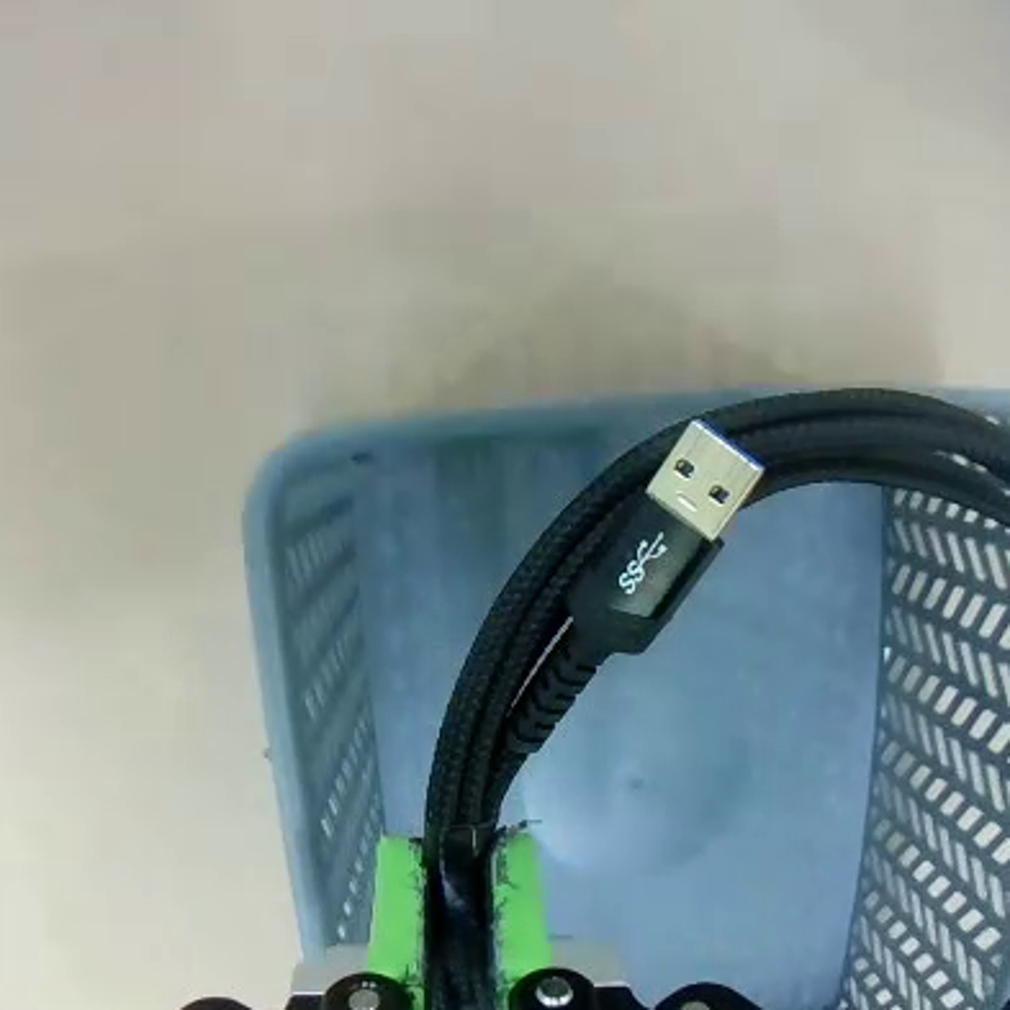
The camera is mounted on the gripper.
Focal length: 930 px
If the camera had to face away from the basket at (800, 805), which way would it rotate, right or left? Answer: left
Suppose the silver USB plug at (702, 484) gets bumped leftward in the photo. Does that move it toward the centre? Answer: yes
